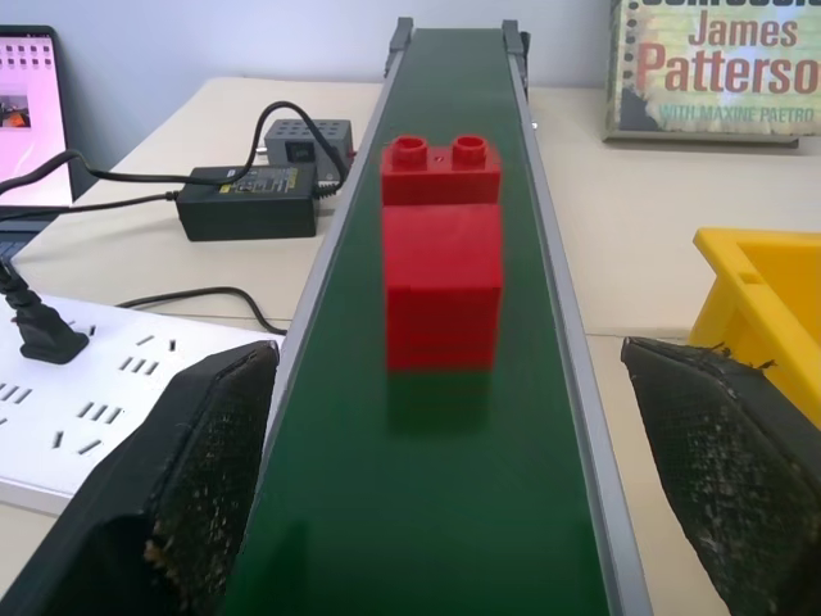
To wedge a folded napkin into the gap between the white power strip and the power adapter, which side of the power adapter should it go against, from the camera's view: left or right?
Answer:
left
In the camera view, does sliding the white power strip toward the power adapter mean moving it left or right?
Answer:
right
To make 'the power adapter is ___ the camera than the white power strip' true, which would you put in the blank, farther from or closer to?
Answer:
farther from
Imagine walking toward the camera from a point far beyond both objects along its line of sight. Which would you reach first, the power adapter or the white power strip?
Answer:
the power adapter
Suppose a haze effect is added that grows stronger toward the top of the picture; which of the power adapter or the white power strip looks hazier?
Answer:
the power adapter
